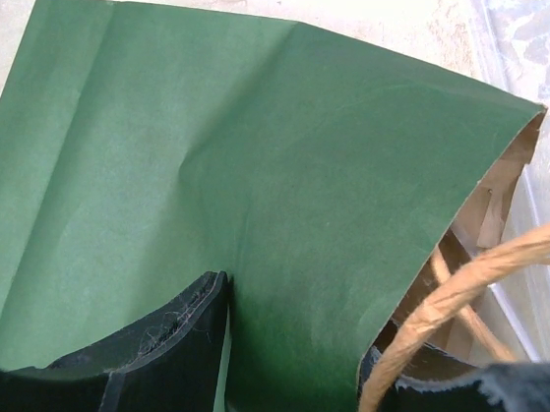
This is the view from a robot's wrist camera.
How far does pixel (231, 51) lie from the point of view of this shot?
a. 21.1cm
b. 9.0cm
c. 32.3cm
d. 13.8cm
a.
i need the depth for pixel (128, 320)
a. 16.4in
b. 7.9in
b.
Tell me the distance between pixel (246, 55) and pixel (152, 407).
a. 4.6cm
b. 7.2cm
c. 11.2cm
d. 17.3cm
d.
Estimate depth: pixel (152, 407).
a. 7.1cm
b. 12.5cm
a.
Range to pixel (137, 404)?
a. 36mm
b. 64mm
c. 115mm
b.
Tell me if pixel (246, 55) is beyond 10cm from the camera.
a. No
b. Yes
b.
